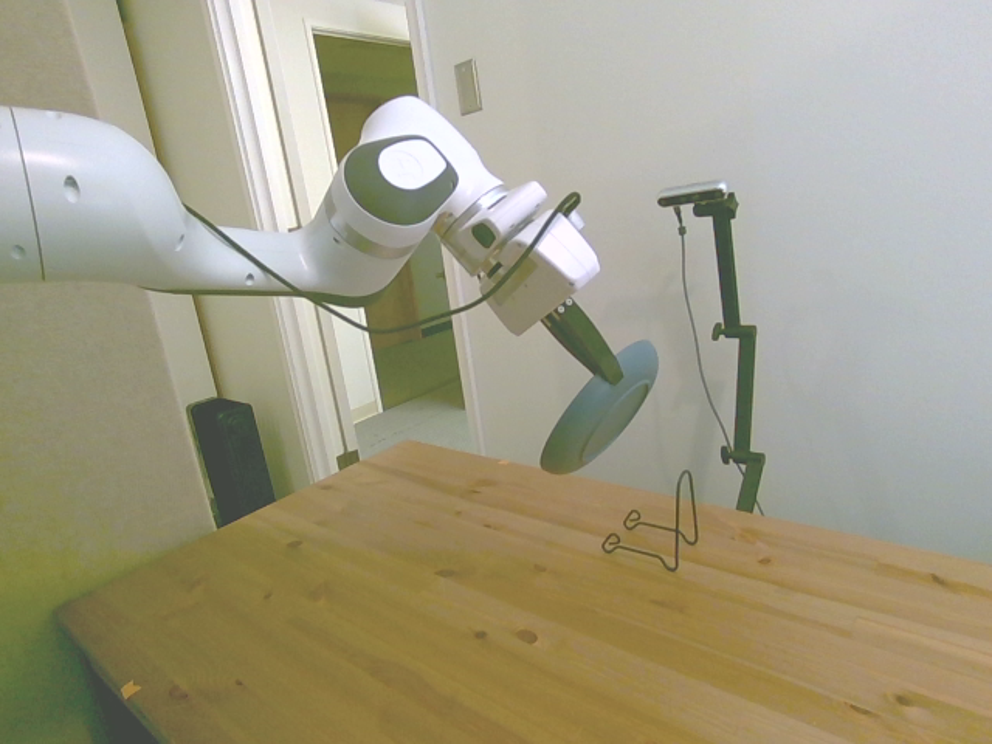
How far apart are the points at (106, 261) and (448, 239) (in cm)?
29.3
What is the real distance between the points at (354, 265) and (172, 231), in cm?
16.4
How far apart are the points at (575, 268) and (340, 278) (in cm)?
22.3
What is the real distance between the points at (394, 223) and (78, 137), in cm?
22.1
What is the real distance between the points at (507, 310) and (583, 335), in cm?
10.5
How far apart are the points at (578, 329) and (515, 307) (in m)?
0.08
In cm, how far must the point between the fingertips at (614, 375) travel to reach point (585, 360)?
3.4
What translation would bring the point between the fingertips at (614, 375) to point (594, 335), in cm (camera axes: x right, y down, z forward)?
-2.3, -4.1, -1.7
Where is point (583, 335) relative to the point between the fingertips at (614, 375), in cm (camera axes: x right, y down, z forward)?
-3.5, -4.0, -2.1
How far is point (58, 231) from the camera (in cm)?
37.2
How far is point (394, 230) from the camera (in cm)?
52.1
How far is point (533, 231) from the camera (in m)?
0.53
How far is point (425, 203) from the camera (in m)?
0.52
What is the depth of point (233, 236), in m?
0.54
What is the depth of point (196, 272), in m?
0.49
